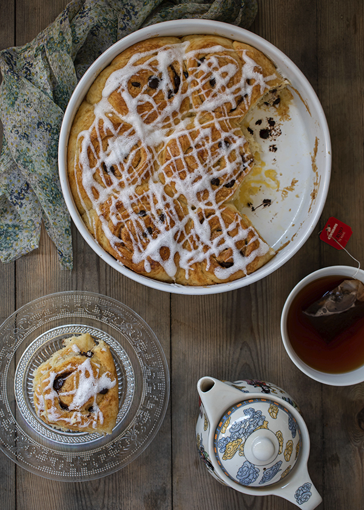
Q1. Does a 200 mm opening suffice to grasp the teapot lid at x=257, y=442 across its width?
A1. yes

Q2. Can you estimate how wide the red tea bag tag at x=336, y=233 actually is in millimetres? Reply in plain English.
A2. Probably around 27 mm.

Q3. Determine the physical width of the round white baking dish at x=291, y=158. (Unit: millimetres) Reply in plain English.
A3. It's about 259 mm across.

